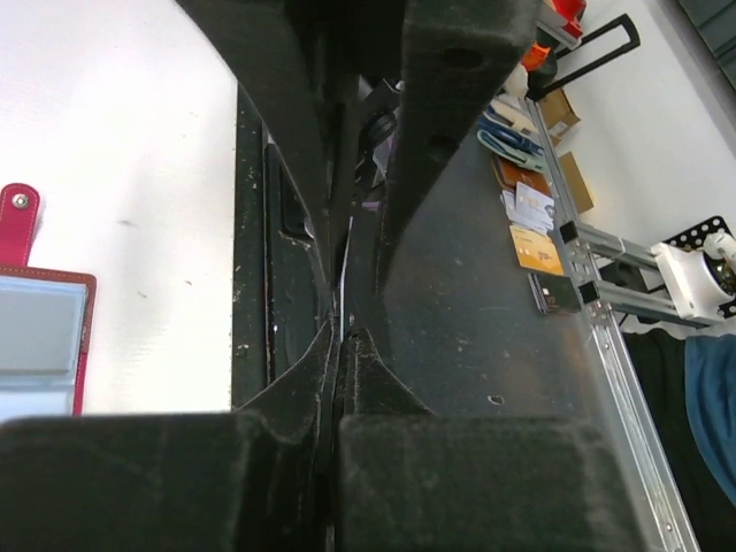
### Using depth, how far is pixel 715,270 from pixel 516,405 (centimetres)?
55.5 centimetres

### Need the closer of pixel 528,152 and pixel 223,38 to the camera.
Pixel 223,38

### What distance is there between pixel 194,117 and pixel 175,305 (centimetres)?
19.9 centimetres

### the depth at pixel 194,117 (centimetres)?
43.6 centimetres

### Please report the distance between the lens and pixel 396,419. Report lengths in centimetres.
3.4 centimetres

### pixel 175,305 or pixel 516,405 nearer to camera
Pixel 175,305

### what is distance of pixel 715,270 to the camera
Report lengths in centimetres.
79.8 centimetres

